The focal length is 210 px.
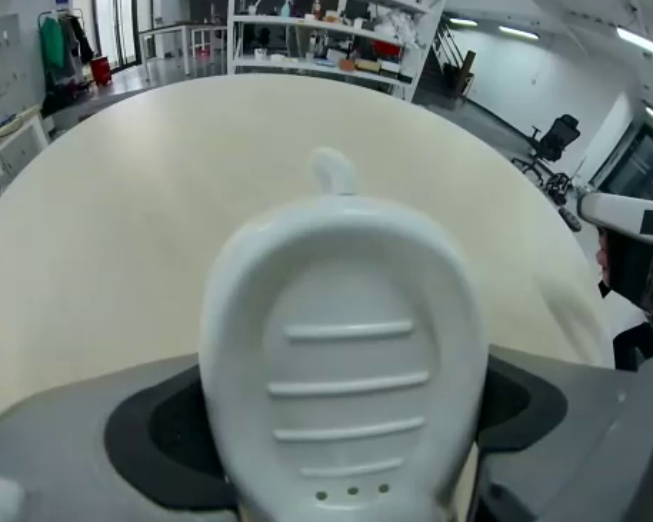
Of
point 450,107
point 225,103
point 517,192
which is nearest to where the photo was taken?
point 517,192

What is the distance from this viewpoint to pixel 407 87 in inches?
73.06

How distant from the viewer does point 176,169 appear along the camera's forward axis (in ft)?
0.677

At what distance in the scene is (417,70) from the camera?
1.761 m

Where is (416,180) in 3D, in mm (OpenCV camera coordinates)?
(116, -103, 252)

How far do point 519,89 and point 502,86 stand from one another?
1.541 ft

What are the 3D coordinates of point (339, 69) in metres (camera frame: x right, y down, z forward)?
(0.092, -1.835, 1.617)

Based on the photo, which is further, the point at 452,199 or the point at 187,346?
the point at 452,199

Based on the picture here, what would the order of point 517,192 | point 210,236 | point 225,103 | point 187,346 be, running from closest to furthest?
1. point 187,346
2. point 210,236
3. point 517,192
4. point 225,103

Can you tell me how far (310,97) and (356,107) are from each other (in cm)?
10.8

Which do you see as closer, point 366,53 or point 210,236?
point 210,236

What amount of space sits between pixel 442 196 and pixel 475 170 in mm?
148

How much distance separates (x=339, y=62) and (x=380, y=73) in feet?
1.467

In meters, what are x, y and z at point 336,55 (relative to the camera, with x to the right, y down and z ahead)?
(0.064, -2.149, 1.689)

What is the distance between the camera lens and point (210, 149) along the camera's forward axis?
0.236 meters

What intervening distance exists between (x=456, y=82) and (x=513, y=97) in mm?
1394

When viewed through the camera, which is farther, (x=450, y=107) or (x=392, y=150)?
(x=450, y=107)

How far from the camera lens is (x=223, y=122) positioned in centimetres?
28.6

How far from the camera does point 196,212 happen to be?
17.7cm

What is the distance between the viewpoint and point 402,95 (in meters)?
2.102

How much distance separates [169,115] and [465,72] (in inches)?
227.64

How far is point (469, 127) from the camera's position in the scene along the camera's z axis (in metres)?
2.879

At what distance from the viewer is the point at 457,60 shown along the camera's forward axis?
128.30 inches
